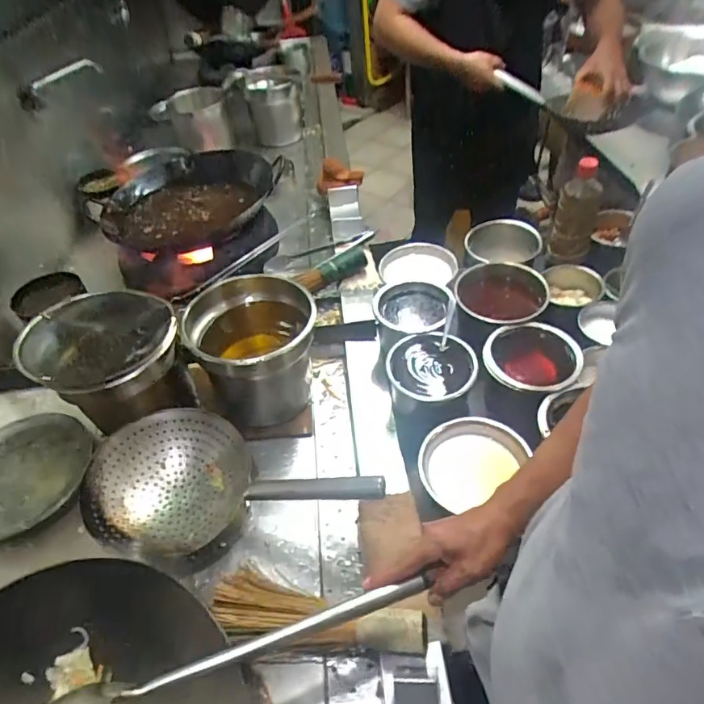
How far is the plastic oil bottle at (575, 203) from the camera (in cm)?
101.4
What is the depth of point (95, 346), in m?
0.81
